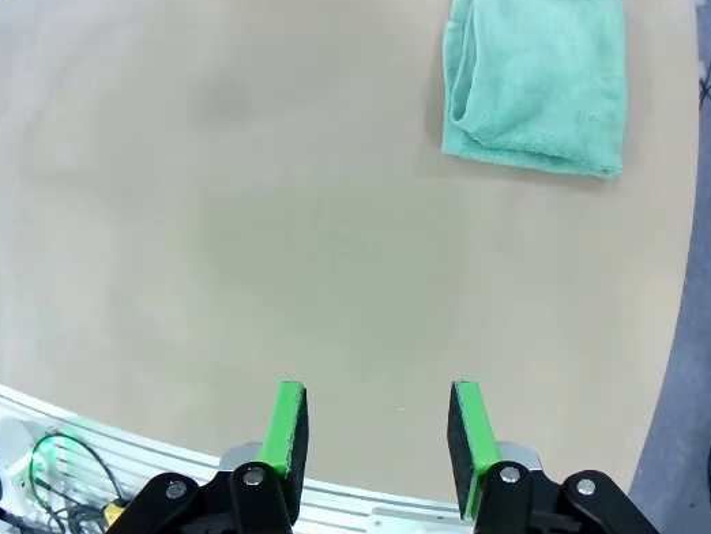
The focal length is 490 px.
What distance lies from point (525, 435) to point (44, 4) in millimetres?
827

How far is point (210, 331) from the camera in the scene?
523 mm

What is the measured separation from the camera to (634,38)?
41.2cm

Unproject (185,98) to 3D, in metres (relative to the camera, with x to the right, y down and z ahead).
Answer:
(-0.186, -0.186, 0.500)

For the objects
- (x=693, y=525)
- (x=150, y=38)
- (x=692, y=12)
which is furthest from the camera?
(x=693, y=525)

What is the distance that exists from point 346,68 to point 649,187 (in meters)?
0.324

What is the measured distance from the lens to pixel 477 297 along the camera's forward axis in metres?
0.469

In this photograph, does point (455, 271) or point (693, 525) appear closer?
point (455, 271)

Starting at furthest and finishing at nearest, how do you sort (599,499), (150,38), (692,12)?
(150,38) → (692,12) → (599,499)

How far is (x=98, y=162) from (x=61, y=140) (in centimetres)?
7.5

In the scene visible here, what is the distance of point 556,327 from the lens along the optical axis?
458 millimetres

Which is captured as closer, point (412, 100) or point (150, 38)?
point (412, 100)

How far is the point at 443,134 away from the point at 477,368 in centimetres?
23.1

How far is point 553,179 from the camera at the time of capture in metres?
0.444

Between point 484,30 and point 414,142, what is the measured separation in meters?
0.127

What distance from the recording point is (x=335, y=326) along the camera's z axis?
19.55 inches

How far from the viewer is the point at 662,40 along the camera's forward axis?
406mm

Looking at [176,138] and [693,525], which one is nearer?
[176,138]

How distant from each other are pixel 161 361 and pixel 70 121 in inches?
12.69

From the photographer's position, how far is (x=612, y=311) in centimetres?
44.6

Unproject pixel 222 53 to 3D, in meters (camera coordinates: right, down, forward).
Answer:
(-0.144, -0.231, 0.488)

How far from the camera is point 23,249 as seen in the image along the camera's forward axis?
56.5 cm

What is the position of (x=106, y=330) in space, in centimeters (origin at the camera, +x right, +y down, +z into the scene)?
(-30.5, 7.5, 54.9)
